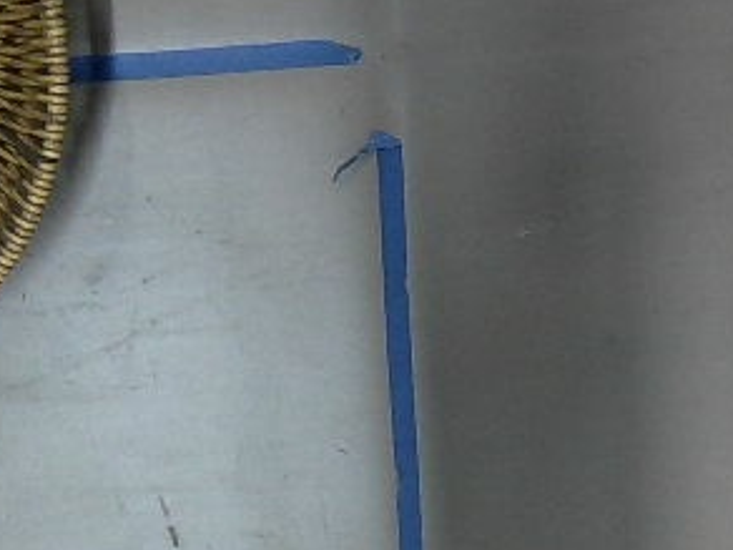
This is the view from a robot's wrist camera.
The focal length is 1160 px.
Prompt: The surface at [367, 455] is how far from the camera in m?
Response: 0.479 m

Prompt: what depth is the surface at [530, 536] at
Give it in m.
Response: 0.486 m

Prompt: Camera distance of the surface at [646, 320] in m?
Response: 0.472 m

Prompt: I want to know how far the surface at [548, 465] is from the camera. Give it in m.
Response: 0.481 m

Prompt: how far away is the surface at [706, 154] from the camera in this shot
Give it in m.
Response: 0.461 m

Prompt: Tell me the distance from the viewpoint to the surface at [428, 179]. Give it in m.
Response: 0.461 m

